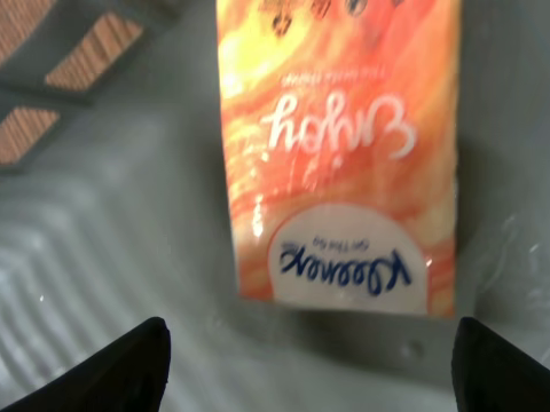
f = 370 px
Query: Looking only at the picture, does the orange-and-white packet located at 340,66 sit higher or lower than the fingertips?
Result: higher
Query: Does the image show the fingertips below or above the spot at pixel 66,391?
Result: above
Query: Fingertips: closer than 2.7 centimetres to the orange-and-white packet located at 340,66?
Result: nope
